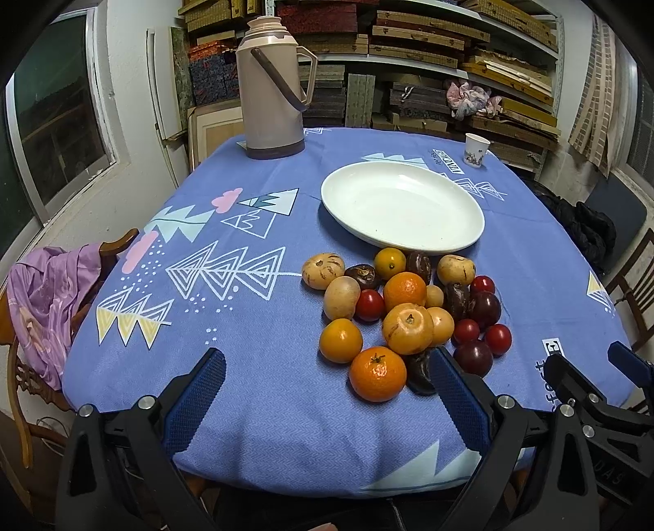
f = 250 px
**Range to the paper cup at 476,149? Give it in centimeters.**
Its depth is about 51.5 centimeters.

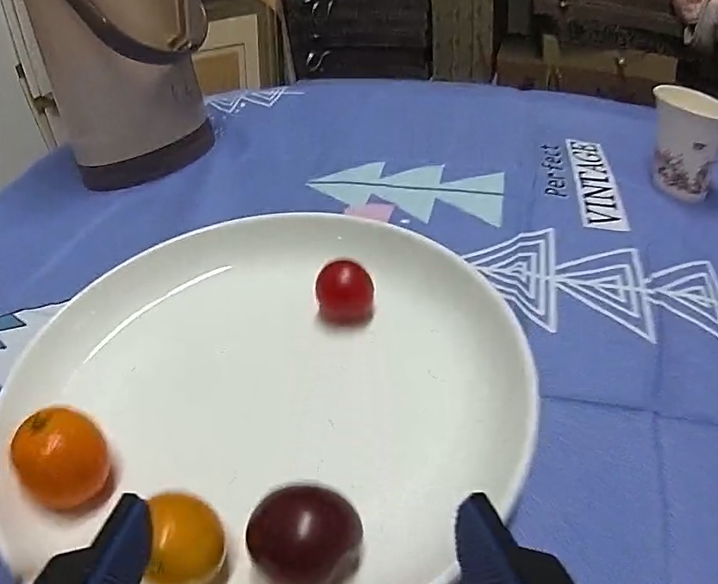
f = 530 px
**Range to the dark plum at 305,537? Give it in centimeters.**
Its depth is about 15.4 centimeters.

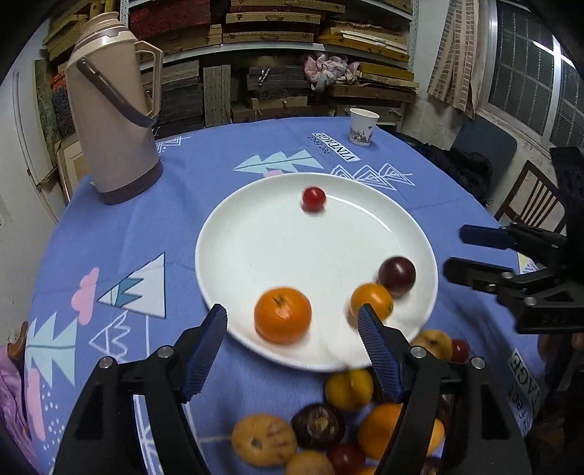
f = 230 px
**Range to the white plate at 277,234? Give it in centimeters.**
Its depth is about 26.6 centimeters.

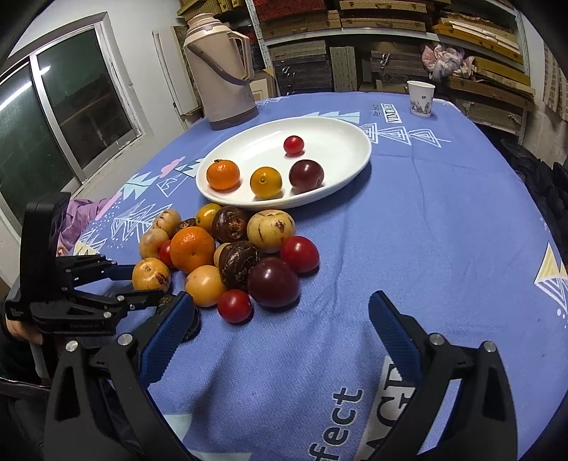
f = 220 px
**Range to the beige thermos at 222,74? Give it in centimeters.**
Its depth is about 44.0 centimeters.

